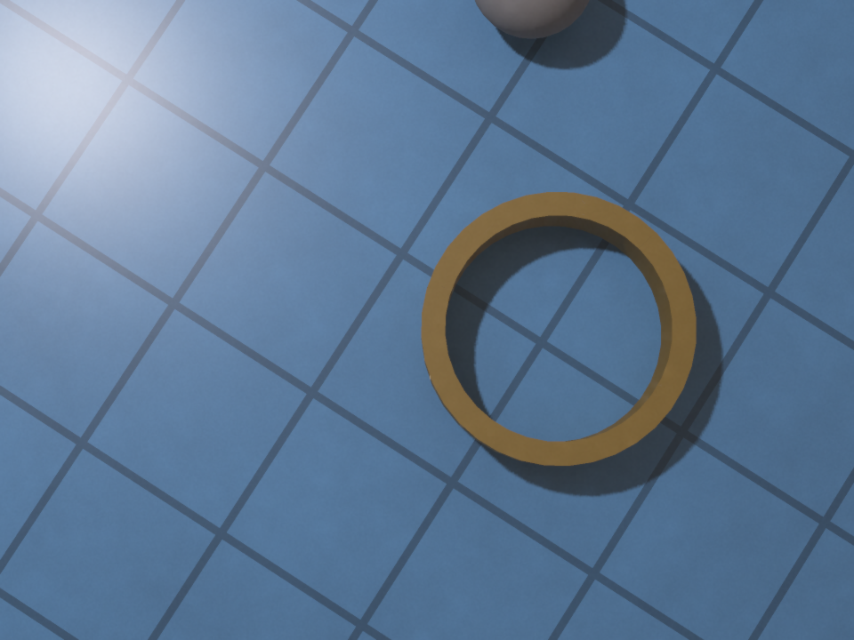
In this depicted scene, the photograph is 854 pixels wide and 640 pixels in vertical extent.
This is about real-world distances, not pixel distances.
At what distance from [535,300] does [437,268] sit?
4.3 centimetres

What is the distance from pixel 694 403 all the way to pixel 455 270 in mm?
98

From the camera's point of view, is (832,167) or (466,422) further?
(832,167)

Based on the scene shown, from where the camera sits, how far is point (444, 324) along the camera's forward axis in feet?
1.609

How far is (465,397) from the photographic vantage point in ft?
1.602

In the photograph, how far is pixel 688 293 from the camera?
491 millimetres

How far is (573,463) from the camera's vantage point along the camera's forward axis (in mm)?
486

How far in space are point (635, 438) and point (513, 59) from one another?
0.467ft

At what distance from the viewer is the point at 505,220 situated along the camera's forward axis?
19.42 inches

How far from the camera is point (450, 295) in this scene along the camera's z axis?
502 mm

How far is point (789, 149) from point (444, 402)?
0.505ft

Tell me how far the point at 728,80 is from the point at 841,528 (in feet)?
0.532

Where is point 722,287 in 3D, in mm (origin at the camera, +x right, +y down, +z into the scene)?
(104, -11, 515)

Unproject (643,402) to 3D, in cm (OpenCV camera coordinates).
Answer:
(7.3, 2.8, 49.2)

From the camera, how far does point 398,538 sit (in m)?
0.508

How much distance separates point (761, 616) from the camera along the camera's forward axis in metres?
0.506

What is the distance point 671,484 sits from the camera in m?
0.510

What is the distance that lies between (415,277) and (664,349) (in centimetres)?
9.0

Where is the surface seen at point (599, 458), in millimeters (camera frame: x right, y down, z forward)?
(57, 46, 486)
